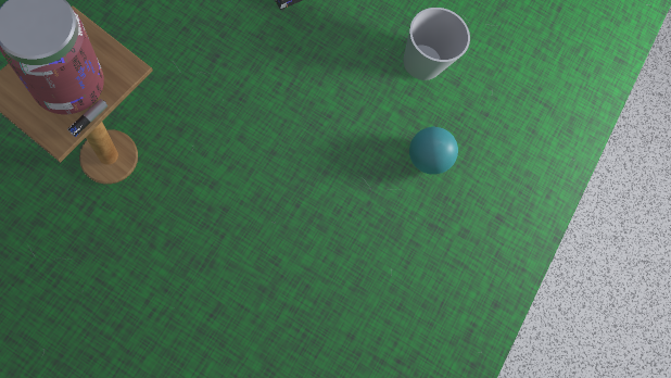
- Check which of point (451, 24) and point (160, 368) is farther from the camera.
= point (451, 24)
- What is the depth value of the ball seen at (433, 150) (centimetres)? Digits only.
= 84.4
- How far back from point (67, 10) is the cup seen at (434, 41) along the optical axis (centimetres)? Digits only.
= 44.2
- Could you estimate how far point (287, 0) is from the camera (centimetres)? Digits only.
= 92.3
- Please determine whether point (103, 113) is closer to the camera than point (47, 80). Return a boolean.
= false
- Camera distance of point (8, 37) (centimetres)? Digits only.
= 48.7
